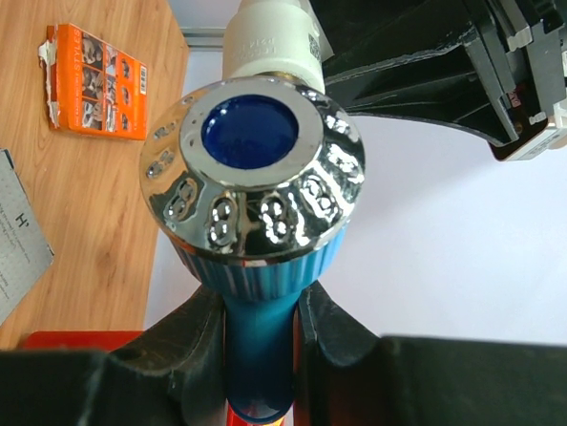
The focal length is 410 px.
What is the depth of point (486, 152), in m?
0.70
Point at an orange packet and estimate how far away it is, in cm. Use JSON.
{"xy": [95, 81], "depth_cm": 43.6}
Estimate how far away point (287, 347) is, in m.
0.11
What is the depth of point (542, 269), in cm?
65.1
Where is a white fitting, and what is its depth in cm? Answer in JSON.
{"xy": [273, 31], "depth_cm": 13.7}
